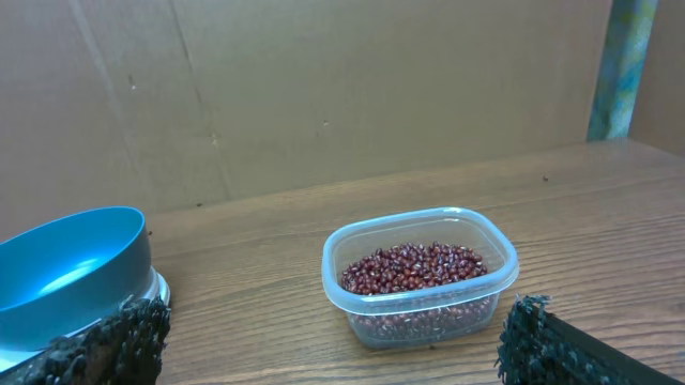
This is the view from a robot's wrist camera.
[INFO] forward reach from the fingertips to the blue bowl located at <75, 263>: 10.0 in
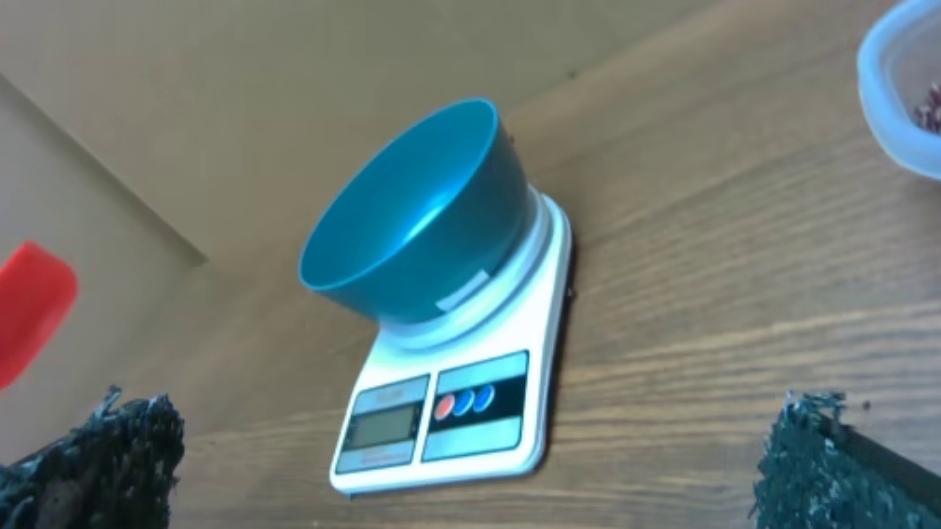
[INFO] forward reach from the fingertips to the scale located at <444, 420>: 7.3 in
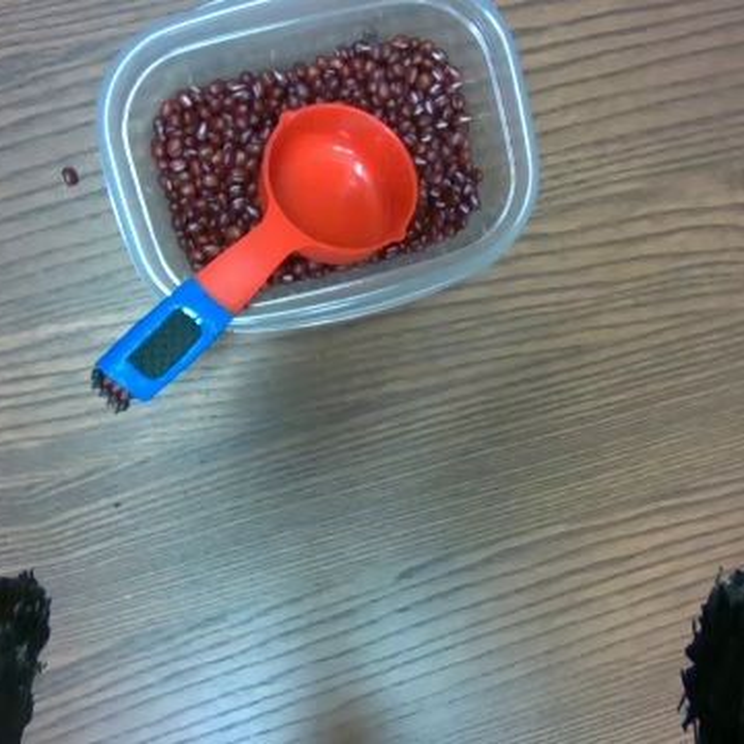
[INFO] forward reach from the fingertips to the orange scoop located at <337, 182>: 8.2 in
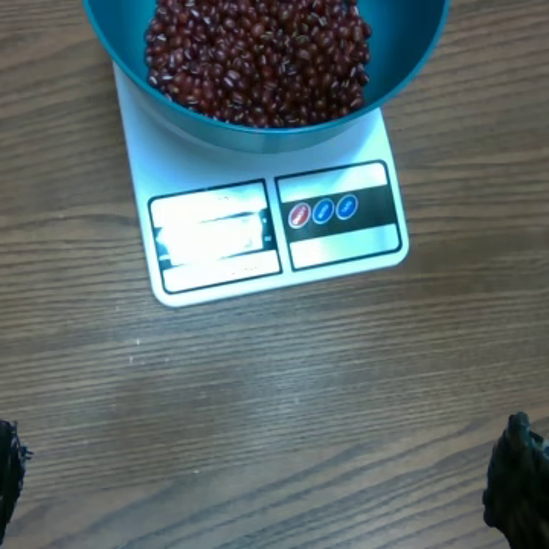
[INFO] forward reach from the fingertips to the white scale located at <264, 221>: 7.9 in
